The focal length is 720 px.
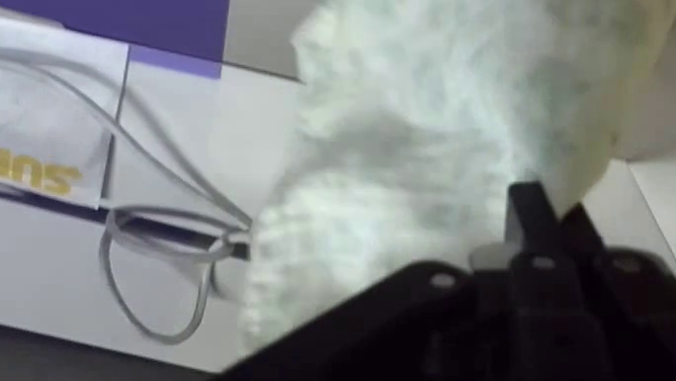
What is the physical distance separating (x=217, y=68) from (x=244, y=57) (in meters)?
0.023

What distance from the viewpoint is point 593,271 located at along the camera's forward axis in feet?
0.409

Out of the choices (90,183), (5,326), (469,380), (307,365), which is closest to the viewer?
(307,365)

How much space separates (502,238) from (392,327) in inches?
2.59

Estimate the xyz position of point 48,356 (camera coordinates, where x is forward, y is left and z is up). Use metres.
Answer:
(0.738, 0.274, -0.158)

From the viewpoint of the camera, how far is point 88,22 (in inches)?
21.86

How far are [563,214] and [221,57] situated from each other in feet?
1.463

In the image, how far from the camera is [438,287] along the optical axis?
0.118 metres

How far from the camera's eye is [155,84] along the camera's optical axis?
578mm

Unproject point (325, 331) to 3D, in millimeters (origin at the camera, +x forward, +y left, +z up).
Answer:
(108, 2, -20)

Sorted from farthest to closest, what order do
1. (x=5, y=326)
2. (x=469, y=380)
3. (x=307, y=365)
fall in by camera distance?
1. (x=5, y=326)
2. (x=469, y=380)
3. (x=307, y=365)

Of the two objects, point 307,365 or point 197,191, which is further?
point 197,191

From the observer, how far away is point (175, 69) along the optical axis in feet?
1.869

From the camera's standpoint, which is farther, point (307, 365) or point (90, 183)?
point (90, 183)

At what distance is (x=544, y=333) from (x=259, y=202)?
538mm

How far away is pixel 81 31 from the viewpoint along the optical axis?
1.837 feet

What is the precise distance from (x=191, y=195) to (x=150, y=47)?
0.433 ft

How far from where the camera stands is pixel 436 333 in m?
0.115

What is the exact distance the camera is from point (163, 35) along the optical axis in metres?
0.556

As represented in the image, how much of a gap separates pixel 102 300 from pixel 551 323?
0.661 metres

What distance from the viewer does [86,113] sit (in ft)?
1.957

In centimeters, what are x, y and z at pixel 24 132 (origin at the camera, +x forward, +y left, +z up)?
(61.1, 24.9, 4.8)

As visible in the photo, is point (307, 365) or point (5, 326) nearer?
point (307, 365)
